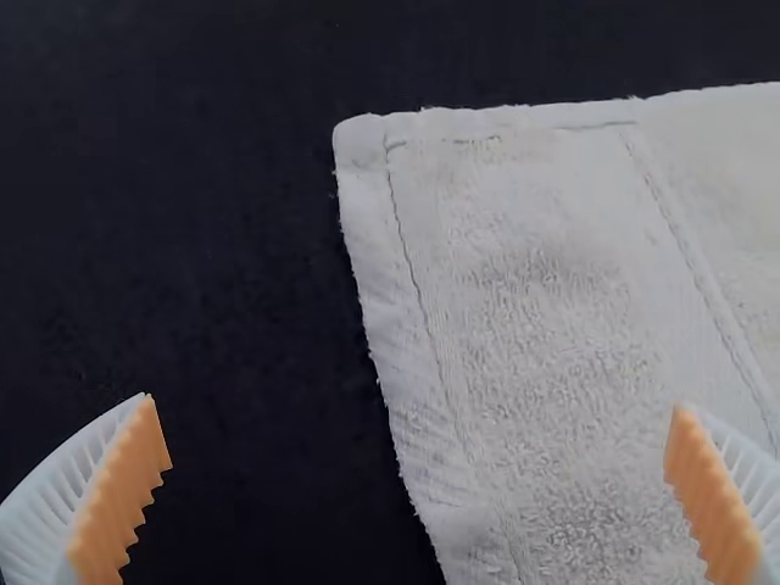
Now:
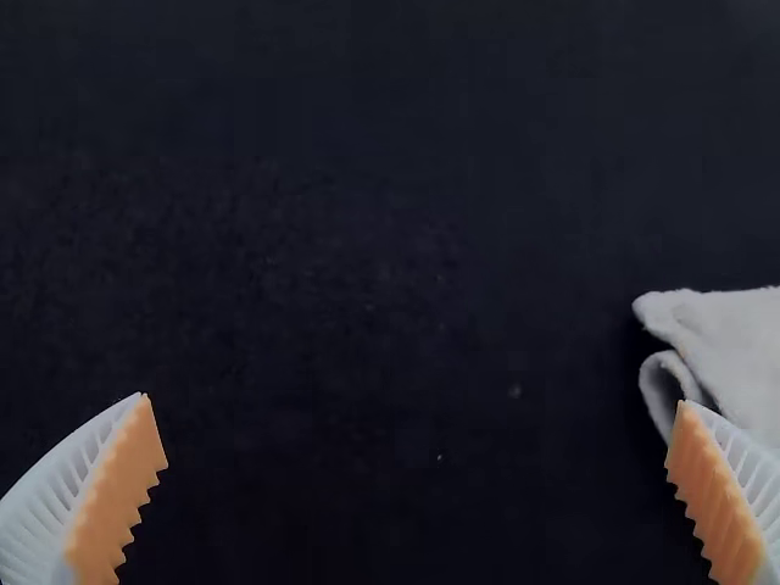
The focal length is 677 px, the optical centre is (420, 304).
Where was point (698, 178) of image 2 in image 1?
out of view
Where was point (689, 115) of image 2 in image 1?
out of view
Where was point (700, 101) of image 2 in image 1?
out of view
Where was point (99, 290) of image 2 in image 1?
out of view
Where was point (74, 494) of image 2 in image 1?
on the gripper
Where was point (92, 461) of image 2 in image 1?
on the gripper
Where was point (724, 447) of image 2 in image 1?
on the gripper
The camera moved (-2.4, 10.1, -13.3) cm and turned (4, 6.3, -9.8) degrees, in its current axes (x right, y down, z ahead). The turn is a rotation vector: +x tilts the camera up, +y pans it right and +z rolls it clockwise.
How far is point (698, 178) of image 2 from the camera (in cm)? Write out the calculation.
Same point in image 1: out of view, so can't triangulate
Depth ≈ 30.9 cm
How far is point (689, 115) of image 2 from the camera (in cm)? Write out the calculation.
Same point in image 1: out of view, so can't triangulate
Depth ≈ 33.6 cm
